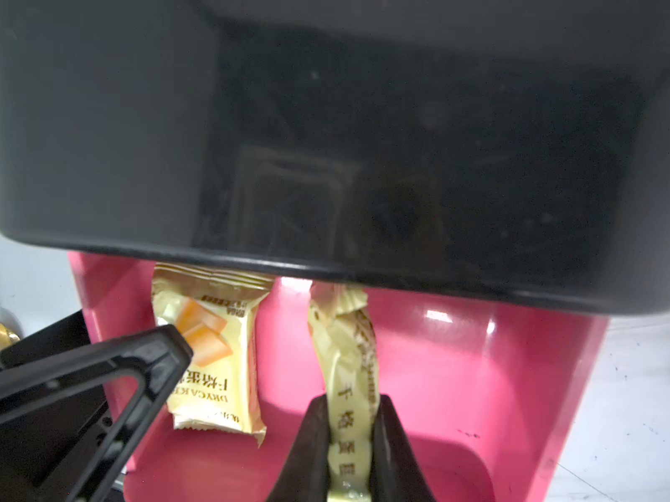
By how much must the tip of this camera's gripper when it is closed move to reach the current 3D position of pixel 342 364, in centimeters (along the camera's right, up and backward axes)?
(-0.5, 2.2, 1.8)

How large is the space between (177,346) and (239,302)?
40 millimetres

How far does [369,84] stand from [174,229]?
0.05 metres

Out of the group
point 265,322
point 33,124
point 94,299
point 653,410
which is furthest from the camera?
point 653,410

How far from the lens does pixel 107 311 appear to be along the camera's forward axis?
11.6 centimetres

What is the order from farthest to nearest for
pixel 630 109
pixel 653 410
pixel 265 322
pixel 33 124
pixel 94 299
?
pixel 653 410
pixel 265 322
pixel 94 299
pixel 33 124
pixel 630 109

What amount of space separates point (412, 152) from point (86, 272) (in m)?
0.12

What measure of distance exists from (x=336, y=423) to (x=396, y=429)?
1.7 centimetres

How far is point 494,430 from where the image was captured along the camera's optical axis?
0.12 metres

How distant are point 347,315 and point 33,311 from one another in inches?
15.34

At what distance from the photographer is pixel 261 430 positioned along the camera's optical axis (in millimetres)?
152

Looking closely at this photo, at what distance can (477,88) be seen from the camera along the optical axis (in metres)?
0.05

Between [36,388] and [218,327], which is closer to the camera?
[36,388]

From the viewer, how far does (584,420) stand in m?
0.22

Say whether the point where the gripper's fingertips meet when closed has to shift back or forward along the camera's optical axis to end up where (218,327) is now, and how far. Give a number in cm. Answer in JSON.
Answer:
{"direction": "forward", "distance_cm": 3.5}

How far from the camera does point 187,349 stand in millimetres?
91

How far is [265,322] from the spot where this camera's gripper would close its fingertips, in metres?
0.07

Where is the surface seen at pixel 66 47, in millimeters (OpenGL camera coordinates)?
(-58, 41, -65)

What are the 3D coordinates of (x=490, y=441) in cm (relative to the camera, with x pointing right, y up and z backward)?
(7.1, -8.1, -12.3)

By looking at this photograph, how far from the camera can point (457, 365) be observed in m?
0.13

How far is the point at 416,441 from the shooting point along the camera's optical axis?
0.14m

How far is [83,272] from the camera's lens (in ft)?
0.35

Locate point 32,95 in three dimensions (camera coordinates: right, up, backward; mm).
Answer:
(-68, 33, -68)

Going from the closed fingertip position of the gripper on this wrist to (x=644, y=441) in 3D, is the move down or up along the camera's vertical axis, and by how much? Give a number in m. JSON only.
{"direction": "down", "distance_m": 0.095}

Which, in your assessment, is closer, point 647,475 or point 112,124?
point 112,124
